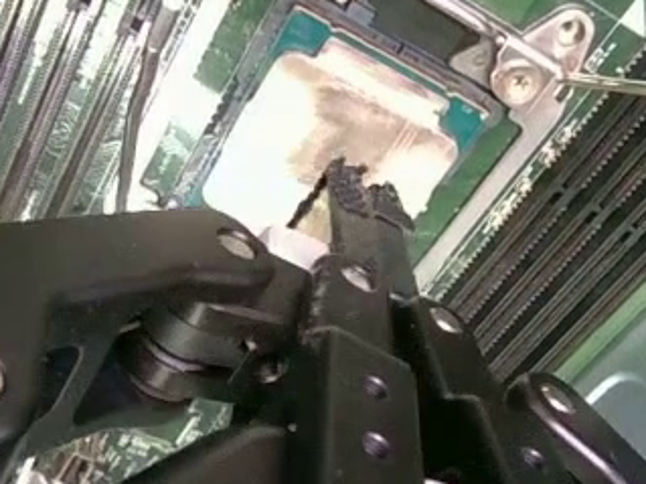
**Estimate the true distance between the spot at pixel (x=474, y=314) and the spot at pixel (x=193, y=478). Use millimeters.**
Roughly 133 millimeters.

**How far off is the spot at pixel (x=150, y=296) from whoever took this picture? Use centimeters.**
Roughly 9.8 centimeters.

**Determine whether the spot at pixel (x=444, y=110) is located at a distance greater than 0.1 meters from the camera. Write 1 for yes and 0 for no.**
1

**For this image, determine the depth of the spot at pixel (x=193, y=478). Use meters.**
Roughly 0.074 meters.

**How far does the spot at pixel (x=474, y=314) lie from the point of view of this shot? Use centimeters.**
Roughly 19.8 centimeters.

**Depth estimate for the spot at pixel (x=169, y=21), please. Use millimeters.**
Roughly 156 millimeters.

